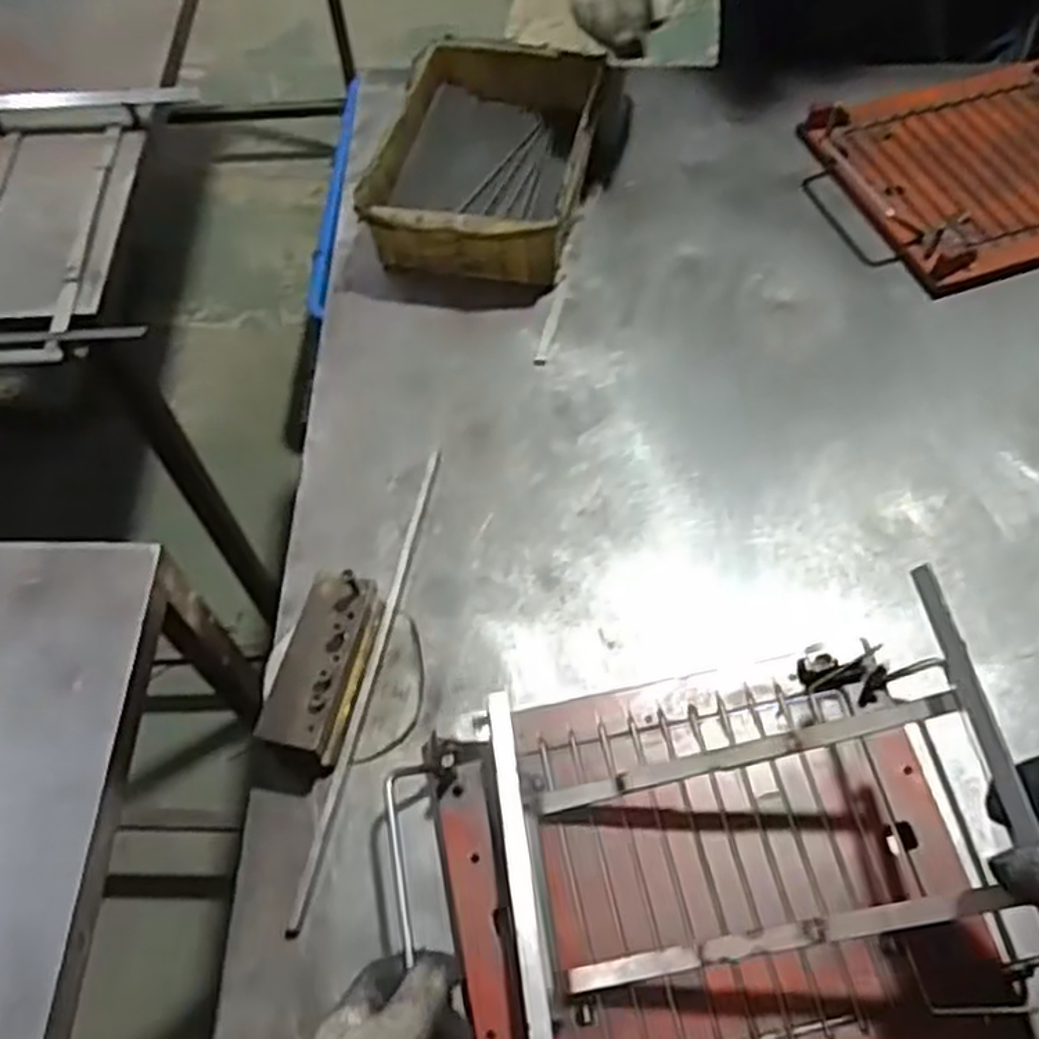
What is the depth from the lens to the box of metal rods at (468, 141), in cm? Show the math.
Edges: (516, 43), (437, 276)
Real size parallel to the image plane ≈ 22.6 cm
Apparent size = √((516 − 437)² + (276 − 43)²) = 246 px
Focal length ≈ 930 px
Distance = focal length × real size / apparent size = 930 × 22.6 / 246 = 85.4 cm
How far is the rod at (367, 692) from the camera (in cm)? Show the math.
Edges: (440, 450), (290, 940)
Real size parallel to the image plane ≈ 35.5 cm
Apparent size = √((440 − 290)² + (940 − 450)²) = 512 px
Distance = focal length × real size / apparent size = 930 × 35.5 / 512 = 64.5 cm
